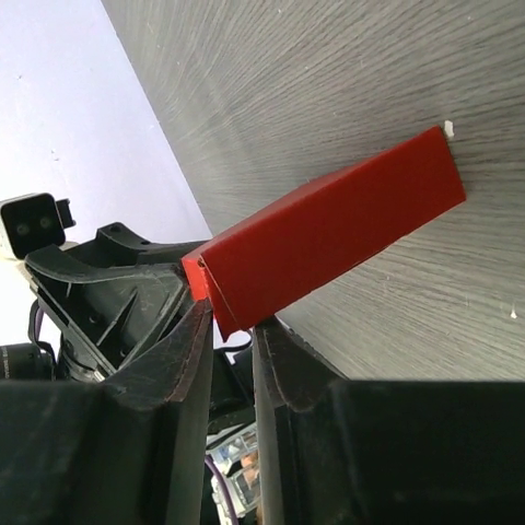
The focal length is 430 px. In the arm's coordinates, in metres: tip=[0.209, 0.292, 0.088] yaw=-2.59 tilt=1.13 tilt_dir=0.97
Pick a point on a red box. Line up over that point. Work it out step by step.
Red box: pixel (330, 224)
Spot straight below the gripper: (416, 223)
Gap right in the picture ≈ -0.004 m
Gap up in the picture ≈ 0.033 m
Picture right, in the arm's axes = (cos(yaw), sin(yaw)) = (cos(-2.59), sin(-2.59)) = (-0.852, -0.524)
Picture up, in the arm's axes = (-sin(yaw), cos(yaw)) = (0.524, -0.852)
Move = gap right × picture right + gap up × picture up = -0.004 × (-0.852, -0.524) + 0.033 × (0.524, -0.852) = (0.021, -0.026) m
Target = tip + move = (0.209, 0.292) + (0.021, -0.026) = (0.230, 0.266) m
Length of the move = √(0.021² + (-0.026)²) = 0.033 m
Lined up to begin with (within 0.02 m)? 0.033 ≥ 0.02, so no
